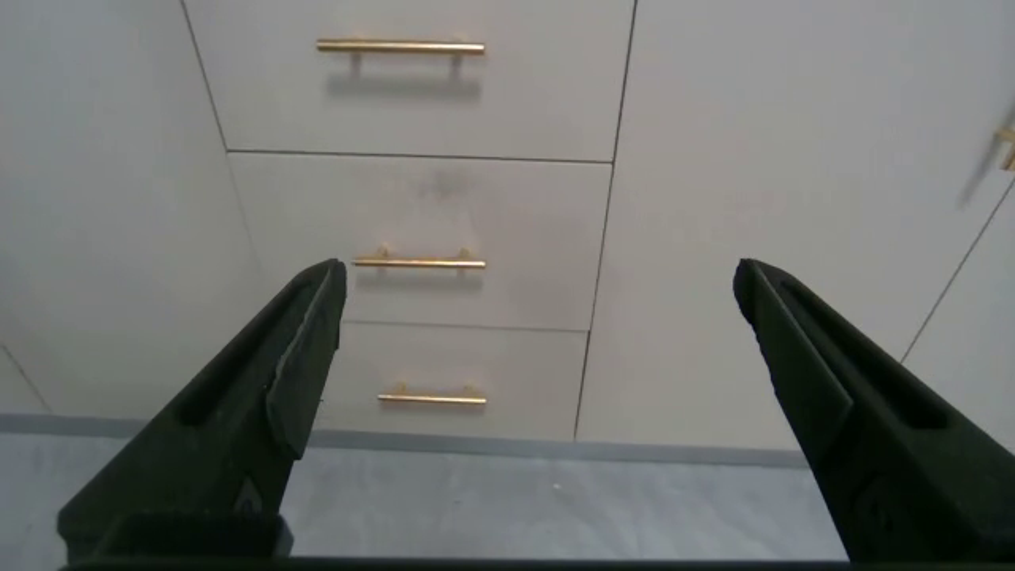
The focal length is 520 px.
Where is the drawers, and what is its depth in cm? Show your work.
Location: (419, 206)
Edges: (252, 237), (599, 247)
Span in pixels = √((599 − 252)² + (247 − 237)²) = 347 px
True span ≈ 39.4 cm
Distance = focal length × true span / span in pixels = 520 × 39.4 / 347 = 59.0 cm
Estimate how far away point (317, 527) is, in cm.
72.0
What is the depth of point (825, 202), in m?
0.546
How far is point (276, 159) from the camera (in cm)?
52.9
